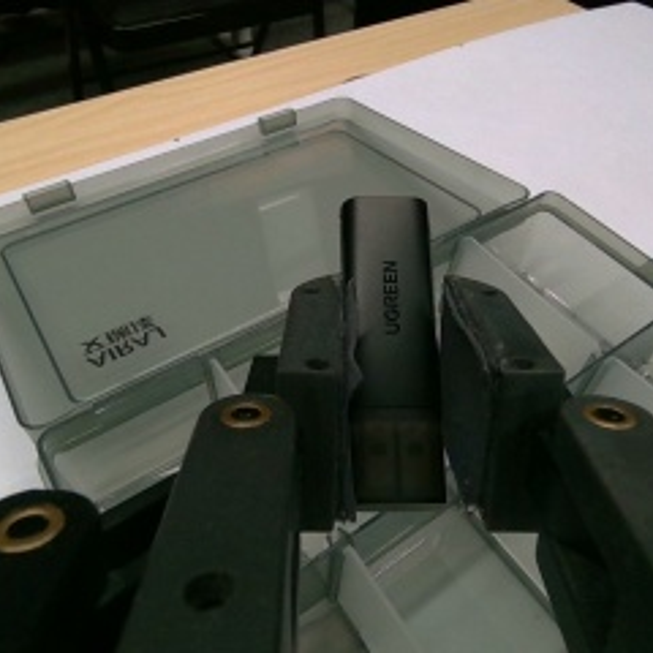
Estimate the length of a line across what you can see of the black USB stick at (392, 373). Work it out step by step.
Actual size ≈ 5.3 cm
Opposite edges: (383, 196), (400, 503)
Size in pixels = √((400 − 383)² + (503 − 196)²) = 307 px
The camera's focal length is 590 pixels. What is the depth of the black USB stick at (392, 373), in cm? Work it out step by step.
Distance = focal length × actual size ÷ size in pixels = 590 × 5.3 ÷ 307 = 10.2 cm
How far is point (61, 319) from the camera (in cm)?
21.1
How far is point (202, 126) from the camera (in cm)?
34.3
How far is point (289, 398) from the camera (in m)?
0.076
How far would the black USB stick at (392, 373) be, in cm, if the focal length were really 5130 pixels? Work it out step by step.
Distance = focal length × actual size ÷ size in pixels = 5130 × 5.3 ÷ 307 = 88.6 cm
